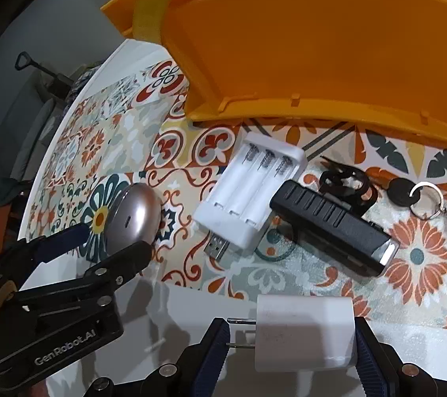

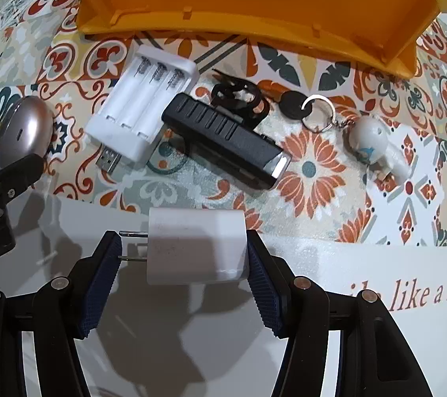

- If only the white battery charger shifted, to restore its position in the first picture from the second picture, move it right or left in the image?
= right
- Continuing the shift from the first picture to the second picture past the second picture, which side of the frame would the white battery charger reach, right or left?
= left
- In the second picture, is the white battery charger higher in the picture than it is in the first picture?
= yes
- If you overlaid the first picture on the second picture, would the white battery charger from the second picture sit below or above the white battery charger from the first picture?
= above
